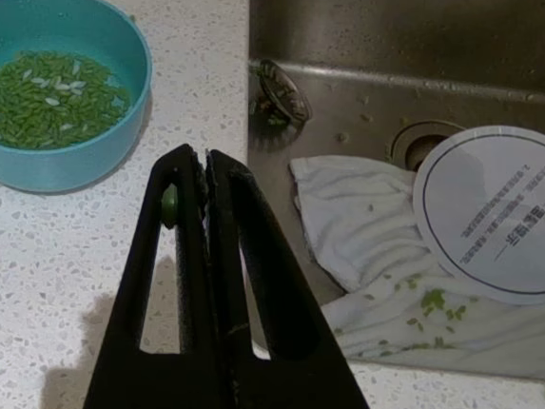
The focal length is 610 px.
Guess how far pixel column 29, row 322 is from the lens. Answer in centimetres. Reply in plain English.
Somewhere near 28.4 centimeters.
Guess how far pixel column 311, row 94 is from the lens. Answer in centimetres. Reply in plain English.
Somewhere near 68.5 centimeters.
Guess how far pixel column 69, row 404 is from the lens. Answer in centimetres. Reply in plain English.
Somewhere near 27.1 centimeters.
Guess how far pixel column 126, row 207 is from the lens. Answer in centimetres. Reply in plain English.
Somewhere near 32.8 centimeters.
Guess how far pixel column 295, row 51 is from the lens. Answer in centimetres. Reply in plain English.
Somewhere near 67.6 centimeters.
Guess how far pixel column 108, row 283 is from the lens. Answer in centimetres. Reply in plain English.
Somewhere near 30.3 centimeters.
